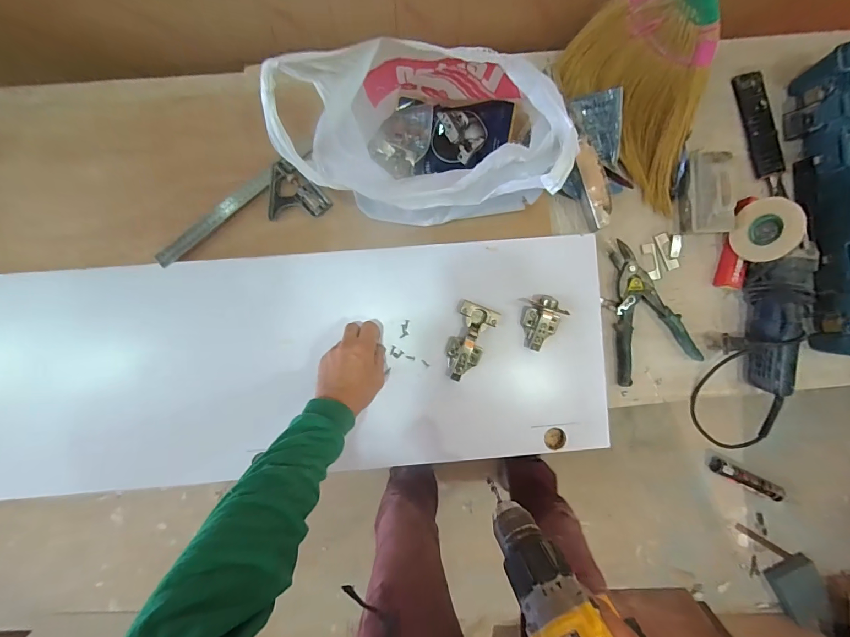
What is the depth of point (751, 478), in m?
1.19
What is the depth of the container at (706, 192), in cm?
64.5
